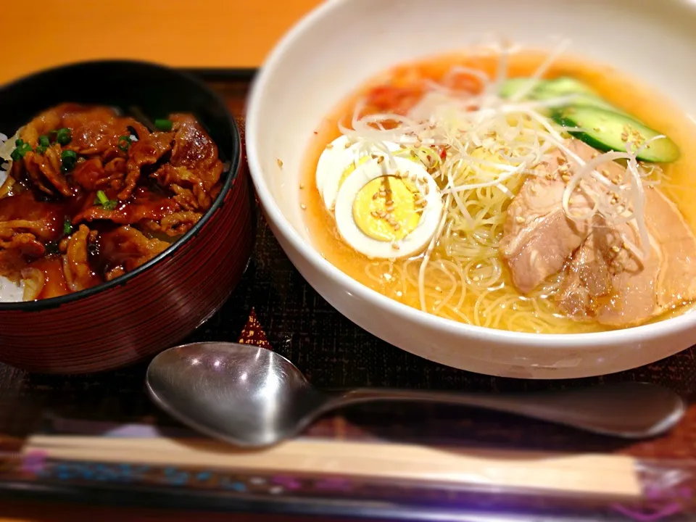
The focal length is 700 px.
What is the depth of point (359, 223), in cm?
28.2
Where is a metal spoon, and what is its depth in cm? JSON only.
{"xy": [291, 400], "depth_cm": 23.1}
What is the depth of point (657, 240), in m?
0.27
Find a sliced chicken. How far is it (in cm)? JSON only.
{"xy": [547, 221], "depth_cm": 26.1}
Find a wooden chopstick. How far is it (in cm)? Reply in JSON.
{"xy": [366, 461], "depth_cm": 22.0}
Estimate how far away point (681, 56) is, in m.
0.33
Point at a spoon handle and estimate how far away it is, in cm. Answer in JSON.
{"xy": [557, 406], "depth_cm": 22.4}
